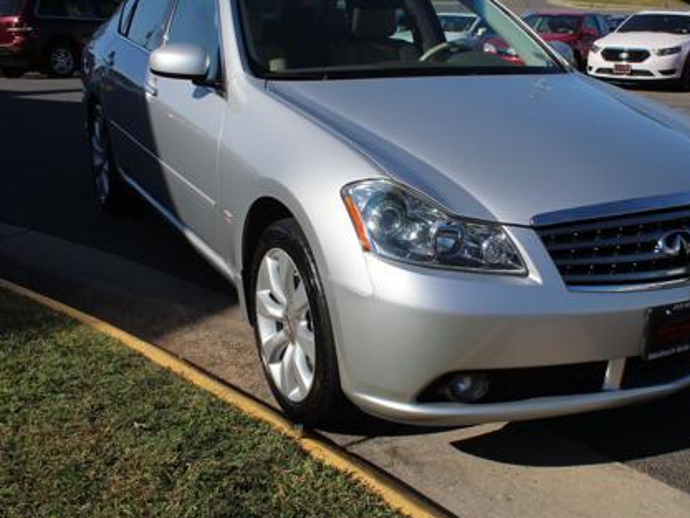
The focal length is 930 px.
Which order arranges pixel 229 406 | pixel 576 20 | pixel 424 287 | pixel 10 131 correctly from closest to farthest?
1. pixel 424 287
2. pixel 229 406
3. pixel 10 131
4. pixel 576 20

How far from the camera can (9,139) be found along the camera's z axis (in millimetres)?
9942

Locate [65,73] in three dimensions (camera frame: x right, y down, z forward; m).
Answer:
(-5.48, -3.64, 18.65)

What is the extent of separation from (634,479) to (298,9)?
254cm

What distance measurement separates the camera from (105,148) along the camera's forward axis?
245 inches

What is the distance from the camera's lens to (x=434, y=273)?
2.73 metres

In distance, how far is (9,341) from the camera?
3.98 metres

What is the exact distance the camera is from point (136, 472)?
116 inches

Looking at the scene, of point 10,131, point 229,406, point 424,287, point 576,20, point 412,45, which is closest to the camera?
point 424,287

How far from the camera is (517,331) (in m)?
2.71

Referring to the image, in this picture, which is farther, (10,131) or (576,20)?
(576,20)

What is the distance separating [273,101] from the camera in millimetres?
3549

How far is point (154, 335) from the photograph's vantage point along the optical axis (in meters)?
4.29

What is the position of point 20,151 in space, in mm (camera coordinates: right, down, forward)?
(-3124, -1040, 9204)

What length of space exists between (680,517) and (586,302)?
75 cm

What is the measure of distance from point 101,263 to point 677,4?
79.8 metres

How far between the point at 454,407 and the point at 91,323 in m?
2.03

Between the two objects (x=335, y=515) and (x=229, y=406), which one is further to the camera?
(x=229, y=406)

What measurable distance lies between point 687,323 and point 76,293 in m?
3.18

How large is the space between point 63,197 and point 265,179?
4.22m

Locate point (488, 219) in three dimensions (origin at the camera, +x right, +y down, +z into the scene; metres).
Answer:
(0.44, -0.12, 2.79)

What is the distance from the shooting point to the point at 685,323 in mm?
2913

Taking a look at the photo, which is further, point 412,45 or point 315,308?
point 412,45
